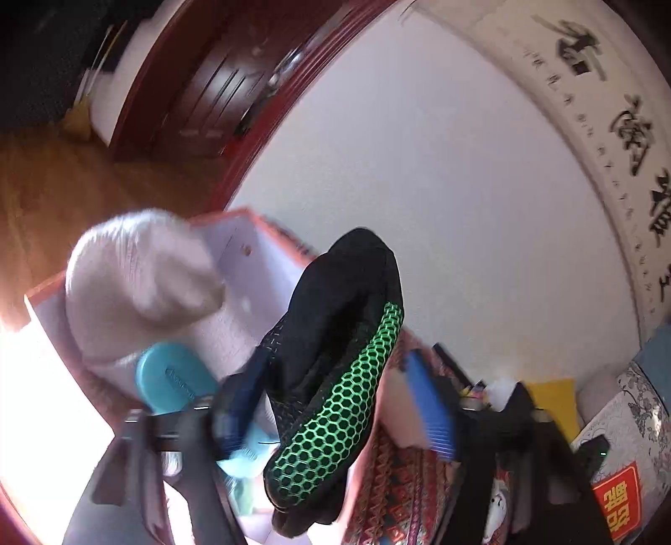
Relative to the camera, the red box seen at 252,235 sits at a depth of forty-one centimetres.
Relative to the camera, the spot at pixel 201,99 sits at a depth of one hundred nineteen centimetres.
Relative to the camera, the white sock seen at 139,285 sits at a depth of seventeen centimetres.
